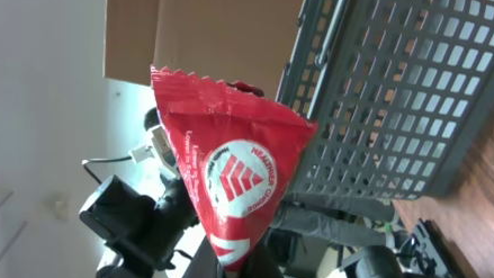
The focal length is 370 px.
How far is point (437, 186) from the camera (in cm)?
60.1
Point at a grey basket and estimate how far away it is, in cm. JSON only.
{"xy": [413, 42], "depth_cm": 50.3}
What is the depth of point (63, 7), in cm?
267.8
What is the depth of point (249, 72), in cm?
98.6
